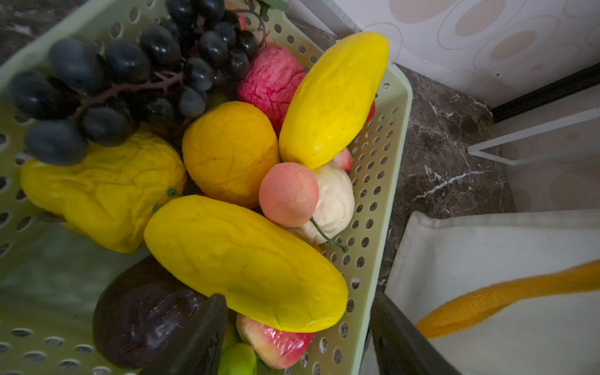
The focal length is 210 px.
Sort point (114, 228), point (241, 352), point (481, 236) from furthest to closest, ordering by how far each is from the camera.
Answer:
1. point (481, 236)
2. point (241, 352)
3. point (114, 228)

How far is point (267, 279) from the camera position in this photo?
0.104 metres

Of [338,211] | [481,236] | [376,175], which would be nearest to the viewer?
[338,211]

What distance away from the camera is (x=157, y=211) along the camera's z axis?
0.347 ft

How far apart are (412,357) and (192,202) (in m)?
0.109

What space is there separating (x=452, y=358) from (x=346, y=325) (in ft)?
0.261

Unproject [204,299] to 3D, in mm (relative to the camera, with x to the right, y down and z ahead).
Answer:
(-56, 62, 125)

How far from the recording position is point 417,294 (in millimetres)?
241

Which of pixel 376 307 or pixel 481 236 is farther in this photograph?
pixel 481 236

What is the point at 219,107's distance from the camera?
0.138 meters

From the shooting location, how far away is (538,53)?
37.8 centimetres

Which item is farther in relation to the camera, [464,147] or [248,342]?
[464,147]

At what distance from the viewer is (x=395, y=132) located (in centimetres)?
19.9

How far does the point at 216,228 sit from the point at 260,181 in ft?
0.144

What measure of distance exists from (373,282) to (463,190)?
1.136ft

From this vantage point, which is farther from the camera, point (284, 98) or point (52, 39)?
point (284, 98)

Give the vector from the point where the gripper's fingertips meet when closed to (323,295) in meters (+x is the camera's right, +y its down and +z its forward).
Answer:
(0.015, 0.005, 0.022)

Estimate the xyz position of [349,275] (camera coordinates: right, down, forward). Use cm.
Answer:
(4.0, 6.5, 16.4)

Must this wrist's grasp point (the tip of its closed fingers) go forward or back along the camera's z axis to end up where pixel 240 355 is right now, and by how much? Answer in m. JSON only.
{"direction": "forward", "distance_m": 0.033}

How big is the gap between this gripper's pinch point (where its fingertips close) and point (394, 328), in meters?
0.041

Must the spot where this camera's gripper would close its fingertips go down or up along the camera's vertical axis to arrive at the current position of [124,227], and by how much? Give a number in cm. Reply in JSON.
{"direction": "up", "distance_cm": 3.2}

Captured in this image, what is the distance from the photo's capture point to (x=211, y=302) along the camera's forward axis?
3.30 inches

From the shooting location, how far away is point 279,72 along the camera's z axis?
6.41 inches

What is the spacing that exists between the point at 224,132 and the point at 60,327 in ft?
0.470

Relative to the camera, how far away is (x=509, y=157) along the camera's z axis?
49.9 cm

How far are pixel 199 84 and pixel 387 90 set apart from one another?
0.183 m

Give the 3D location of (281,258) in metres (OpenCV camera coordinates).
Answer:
(-0.008, 0.035, 0.110)
